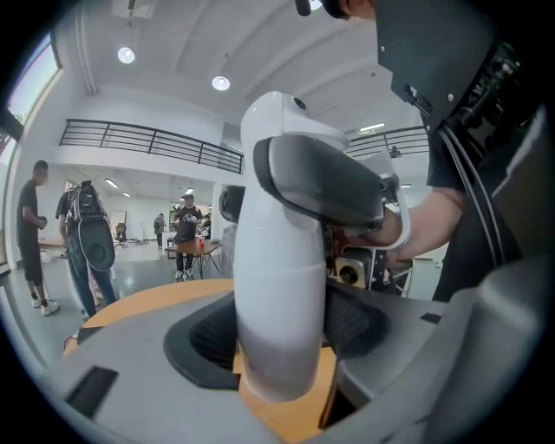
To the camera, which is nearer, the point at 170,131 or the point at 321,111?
the point at 170,131

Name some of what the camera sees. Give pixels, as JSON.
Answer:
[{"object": "spray bottle", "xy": [277, 260]}]

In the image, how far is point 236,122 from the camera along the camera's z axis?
540.9cm

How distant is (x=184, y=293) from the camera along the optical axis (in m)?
0.734

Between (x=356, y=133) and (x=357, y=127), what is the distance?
1.240 ft

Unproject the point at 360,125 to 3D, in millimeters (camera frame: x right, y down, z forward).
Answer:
(4959, -5612, 6009)

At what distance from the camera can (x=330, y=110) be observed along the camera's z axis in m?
5.489

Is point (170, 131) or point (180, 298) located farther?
point (170, 131)

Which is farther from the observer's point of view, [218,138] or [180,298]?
[218,138]

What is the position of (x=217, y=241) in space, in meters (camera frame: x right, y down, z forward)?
(-1.337, 0.500, 2.746)

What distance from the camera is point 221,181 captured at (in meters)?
5.104

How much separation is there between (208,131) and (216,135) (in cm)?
40.4

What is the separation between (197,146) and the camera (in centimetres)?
439.1

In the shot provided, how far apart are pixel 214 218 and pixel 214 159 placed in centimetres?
266.6

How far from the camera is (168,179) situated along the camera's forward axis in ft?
13.520

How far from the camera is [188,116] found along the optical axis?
398.4 cm

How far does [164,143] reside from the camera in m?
3.497

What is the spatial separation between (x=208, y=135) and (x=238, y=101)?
7.788 ft
